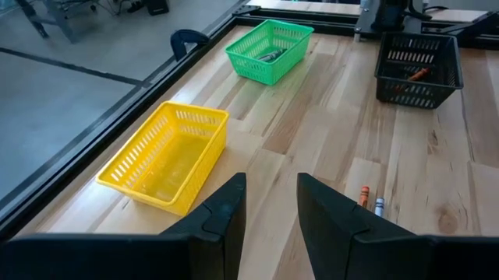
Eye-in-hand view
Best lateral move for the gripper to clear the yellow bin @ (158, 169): right.
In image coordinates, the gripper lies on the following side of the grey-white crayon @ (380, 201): left.
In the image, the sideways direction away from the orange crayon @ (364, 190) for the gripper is left.
